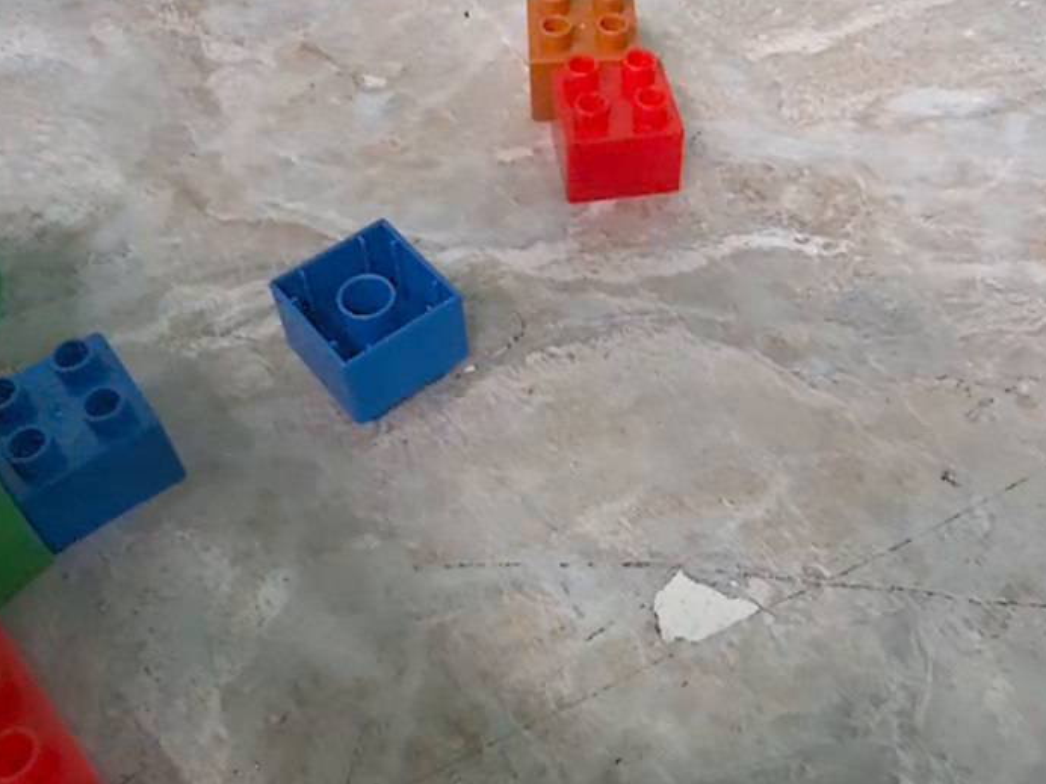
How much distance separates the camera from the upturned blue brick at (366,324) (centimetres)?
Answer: Approx. 23.0 cm
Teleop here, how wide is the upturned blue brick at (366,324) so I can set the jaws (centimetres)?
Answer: Approx. 3.6 cm
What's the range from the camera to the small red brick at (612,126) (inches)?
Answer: Approx. 10.7 in
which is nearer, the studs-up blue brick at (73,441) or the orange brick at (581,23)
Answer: The studs-up blue brick
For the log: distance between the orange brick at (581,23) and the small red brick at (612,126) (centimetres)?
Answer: Approx. 5.0 cm
